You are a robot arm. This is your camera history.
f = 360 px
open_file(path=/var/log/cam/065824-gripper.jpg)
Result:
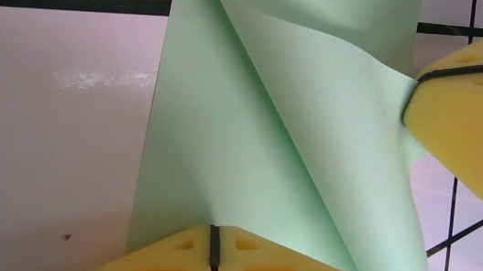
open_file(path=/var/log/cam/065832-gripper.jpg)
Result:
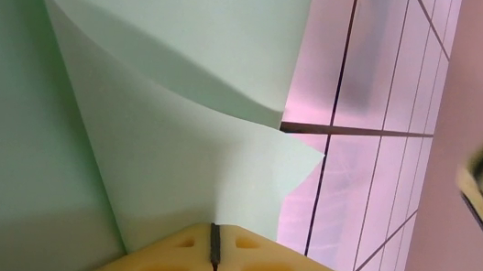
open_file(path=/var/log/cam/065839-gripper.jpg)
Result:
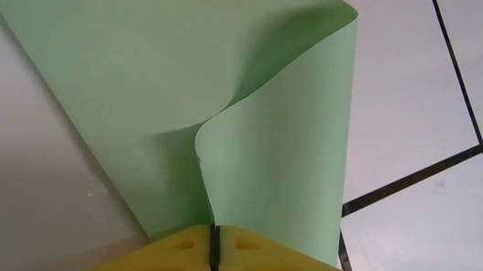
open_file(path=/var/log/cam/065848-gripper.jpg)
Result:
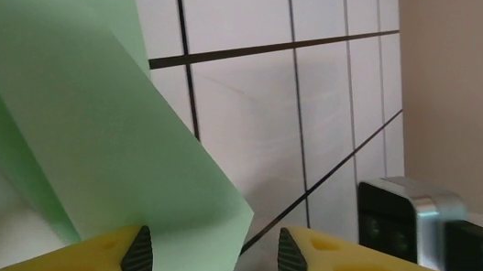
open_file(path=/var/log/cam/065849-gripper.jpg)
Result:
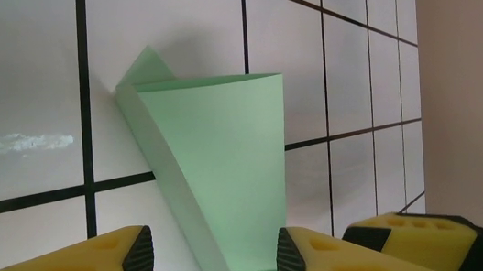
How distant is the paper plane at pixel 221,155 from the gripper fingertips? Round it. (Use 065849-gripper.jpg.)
It measures 6 centimeters.
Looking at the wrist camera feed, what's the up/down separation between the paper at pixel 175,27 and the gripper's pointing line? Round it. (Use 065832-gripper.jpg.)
5 centimeters up in the tool frame.
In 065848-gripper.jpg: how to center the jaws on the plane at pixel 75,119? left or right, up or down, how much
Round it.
4 centimeters left and 3 centimeters up, then it's aligned.
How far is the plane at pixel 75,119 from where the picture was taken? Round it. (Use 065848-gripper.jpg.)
Approximately 9 centimeters.
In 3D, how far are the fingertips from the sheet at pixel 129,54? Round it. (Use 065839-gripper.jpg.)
That's about 5 centimeters.
